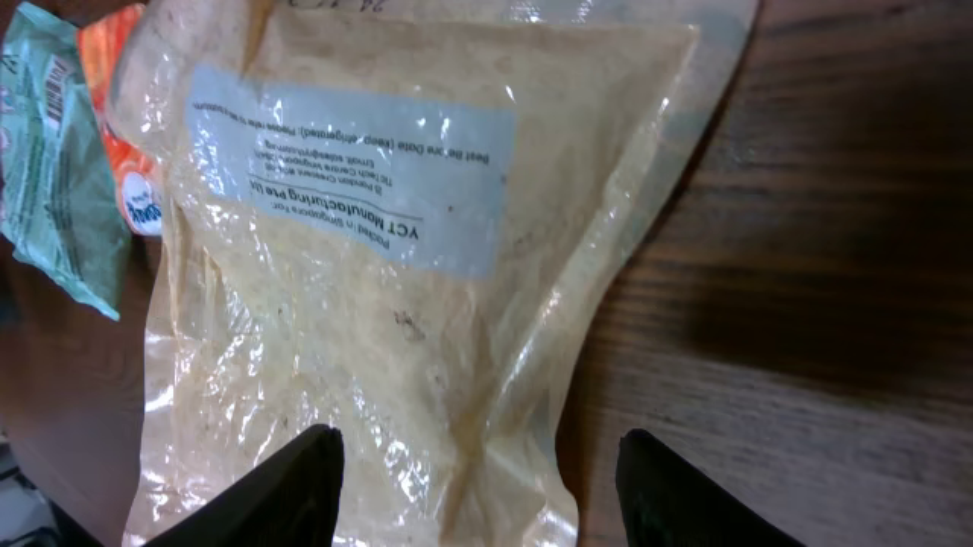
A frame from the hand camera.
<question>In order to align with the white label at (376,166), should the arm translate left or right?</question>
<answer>Left.</answer>
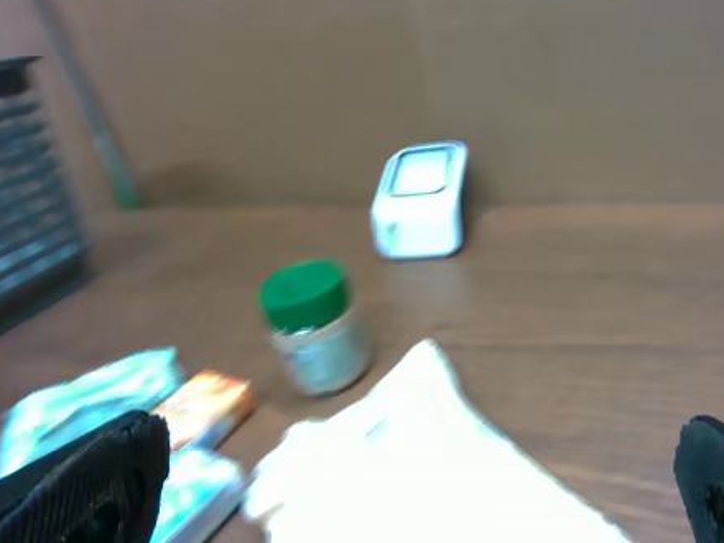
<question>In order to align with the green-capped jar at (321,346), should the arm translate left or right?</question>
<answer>Left.</answer>
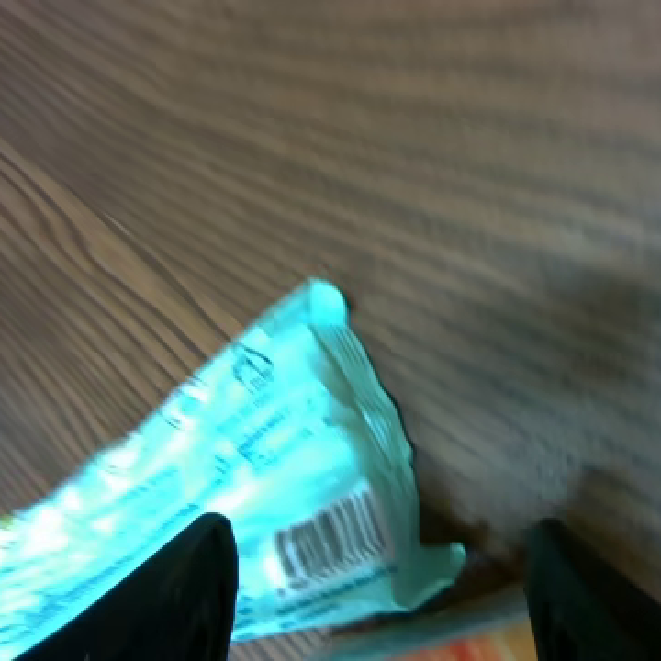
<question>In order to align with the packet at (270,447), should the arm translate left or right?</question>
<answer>Left.</answer>
